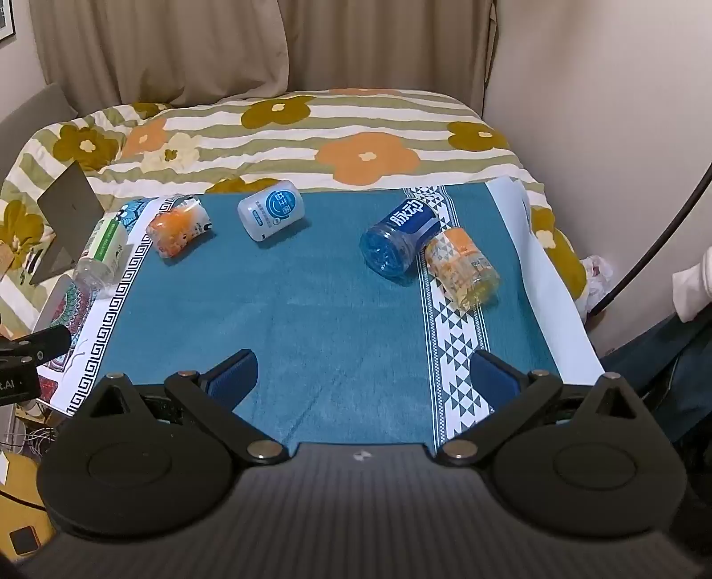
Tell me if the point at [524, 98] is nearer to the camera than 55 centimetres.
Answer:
no
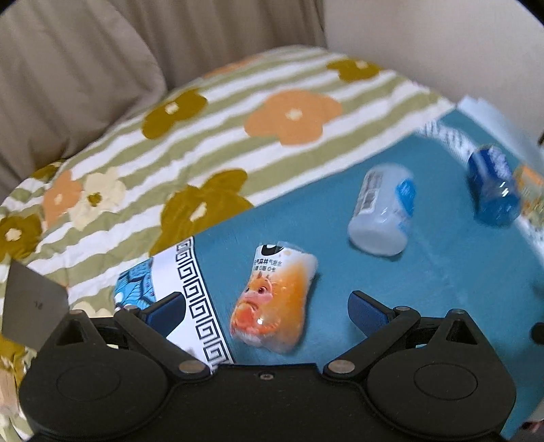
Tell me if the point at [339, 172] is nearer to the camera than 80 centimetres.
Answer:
yes
